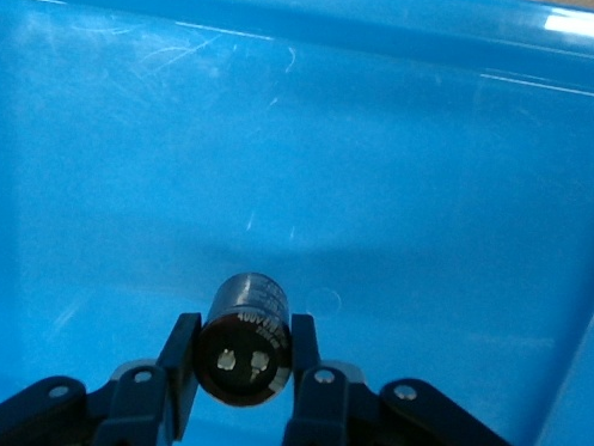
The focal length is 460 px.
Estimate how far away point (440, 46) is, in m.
0.159
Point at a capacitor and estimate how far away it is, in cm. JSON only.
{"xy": [242, 362], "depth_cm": 13.8}
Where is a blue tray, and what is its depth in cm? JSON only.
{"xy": [133, 121], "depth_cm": 19.1}
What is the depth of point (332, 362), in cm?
13.1
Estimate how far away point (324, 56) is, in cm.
17.6
